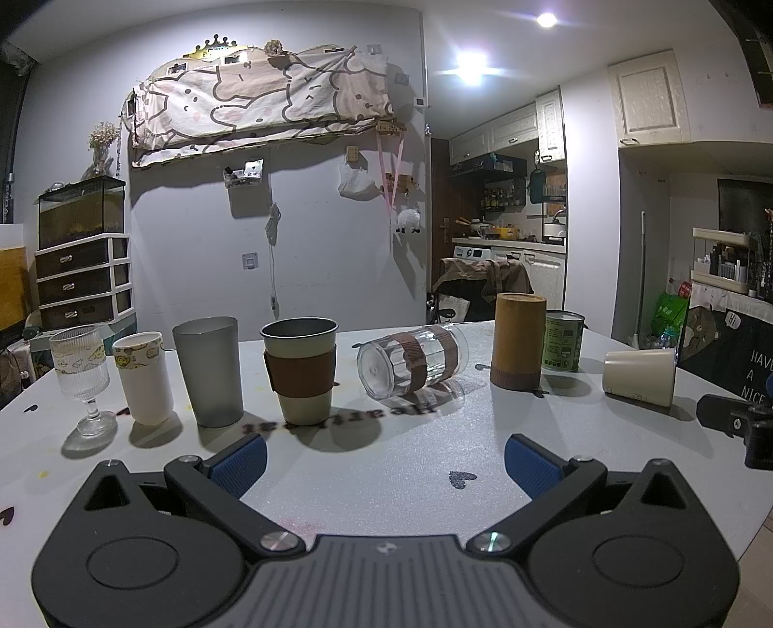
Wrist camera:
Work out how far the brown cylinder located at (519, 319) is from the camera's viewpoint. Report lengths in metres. Roughly 0.418 m
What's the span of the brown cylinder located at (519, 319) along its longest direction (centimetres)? Roughly 12.3 cm
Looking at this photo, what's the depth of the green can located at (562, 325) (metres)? Roughly 0.478 m
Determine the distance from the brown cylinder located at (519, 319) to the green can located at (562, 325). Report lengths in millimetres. Roughly 110 mm
